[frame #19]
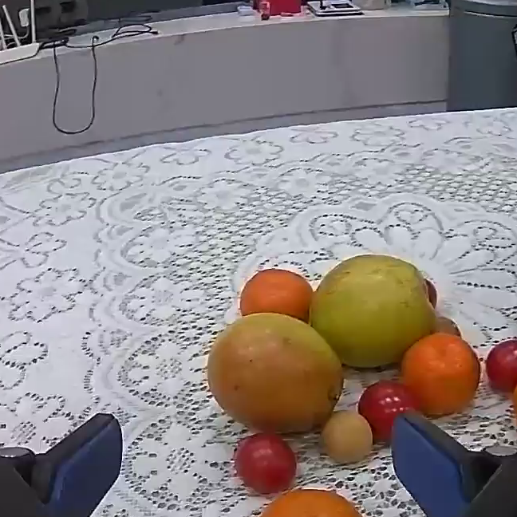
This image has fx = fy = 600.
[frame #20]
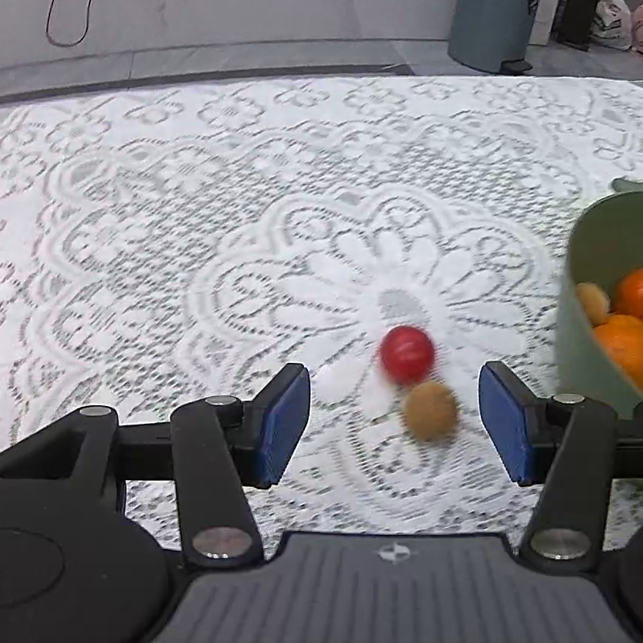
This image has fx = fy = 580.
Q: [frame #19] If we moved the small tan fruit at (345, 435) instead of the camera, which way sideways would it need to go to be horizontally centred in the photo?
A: Left.
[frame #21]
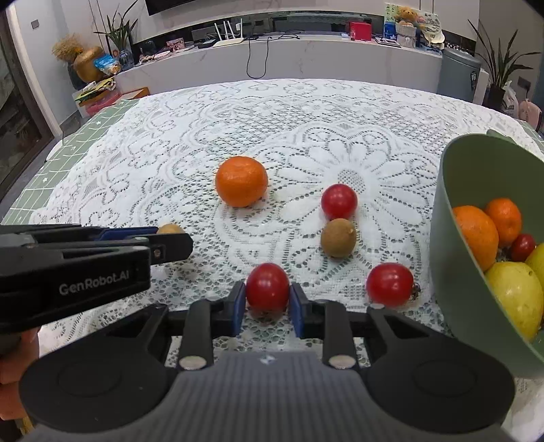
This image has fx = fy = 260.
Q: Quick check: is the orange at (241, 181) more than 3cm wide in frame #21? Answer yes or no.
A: Yes.
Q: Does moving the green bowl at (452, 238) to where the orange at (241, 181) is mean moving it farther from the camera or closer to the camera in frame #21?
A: Farther.
